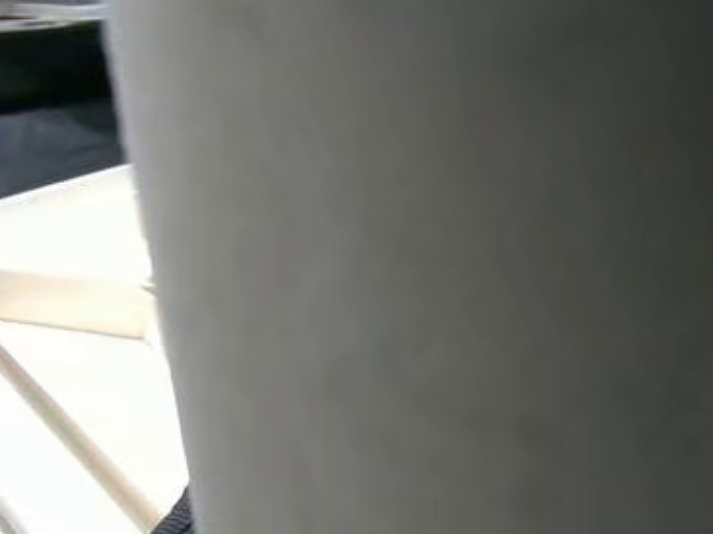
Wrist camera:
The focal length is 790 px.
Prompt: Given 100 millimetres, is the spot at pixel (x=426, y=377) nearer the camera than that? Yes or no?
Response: Yes

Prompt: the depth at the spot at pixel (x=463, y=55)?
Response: It's about 41 millimetres away.

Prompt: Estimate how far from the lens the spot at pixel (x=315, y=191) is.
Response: I'd say 45 millimetres.

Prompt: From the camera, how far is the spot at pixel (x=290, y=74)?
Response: The depth is 44 millimetres.

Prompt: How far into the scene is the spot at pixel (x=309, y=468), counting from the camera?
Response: Its depth is about 53 millimetres.

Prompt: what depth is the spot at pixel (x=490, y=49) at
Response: 40 millimetres or so.

